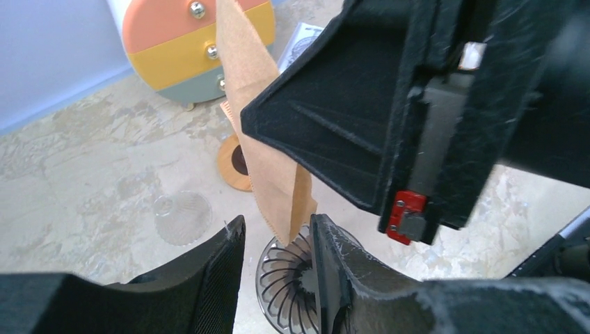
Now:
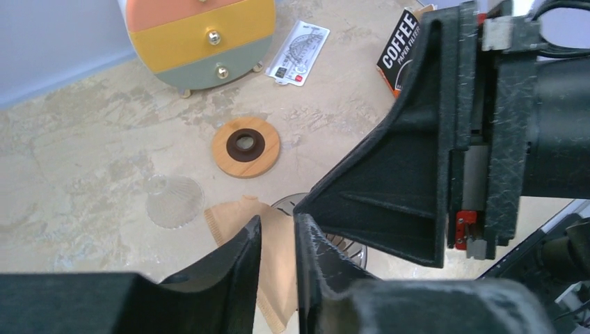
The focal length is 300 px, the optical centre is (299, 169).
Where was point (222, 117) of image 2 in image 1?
[227, 129]
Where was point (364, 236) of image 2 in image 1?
moved
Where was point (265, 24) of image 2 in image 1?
[265, 33]
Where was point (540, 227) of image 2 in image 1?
[559, 232]
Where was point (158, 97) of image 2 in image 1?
[162, 110]
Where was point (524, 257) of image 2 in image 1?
[541, 265]
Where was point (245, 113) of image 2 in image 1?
hidden
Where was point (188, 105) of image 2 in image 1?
[192, 118]
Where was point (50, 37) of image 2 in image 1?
[53, 57]
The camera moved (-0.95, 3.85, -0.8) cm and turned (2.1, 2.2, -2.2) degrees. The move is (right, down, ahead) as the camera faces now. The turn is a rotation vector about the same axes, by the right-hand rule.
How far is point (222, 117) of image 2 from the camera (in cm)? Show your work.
In image 1: (227, 129)
Lens distortion: small
Corrected for the turn = (227, 129) rotated by (-2.1, -2.2, 2.2) degrees = (216, 137)
Shift in y = 137 − 117 = 20 px
Pixels from centre = 137 − 169 = -32 px
Depth = (focal length × move down − pixels from centre × move ahead) ÷ shift = (300 × 3.85 − (-32) × (-0.8)) ÷ 20 = (1155 − 25.6) ÷ 20 = 1129.4 ÷ 20 = 56.5 cm
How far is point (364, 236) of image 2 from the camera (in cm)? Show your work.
In image 1: it moved, so can't triangulate
Depth by eye ≈ 15.1 cm
